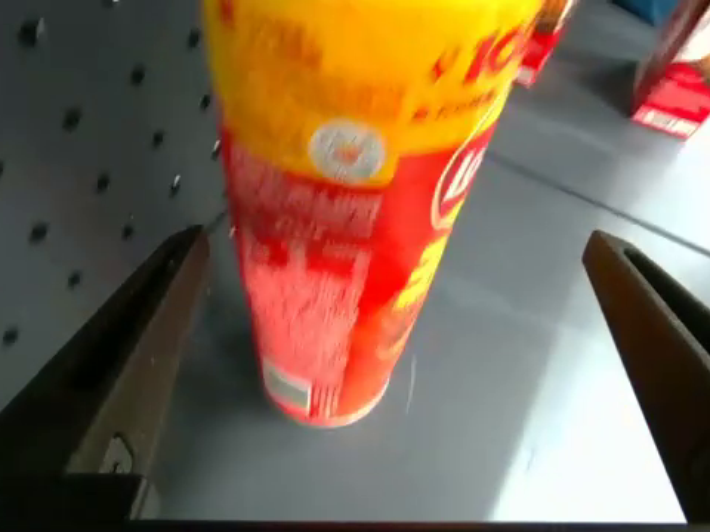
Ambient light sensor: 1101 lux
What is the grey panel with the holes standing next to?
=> It is next to the tall container with a colourful printed label.
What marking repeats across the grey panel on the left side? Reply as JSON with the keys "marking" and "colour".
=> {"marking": "small round holes", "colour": "black"}
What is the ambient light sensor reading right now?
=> The ambient light sensor reads 1101 lux.
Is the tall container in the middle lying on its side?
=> No, it's upright.
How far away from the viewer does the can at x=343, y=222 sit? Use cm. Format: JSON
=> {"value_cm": 10.6}
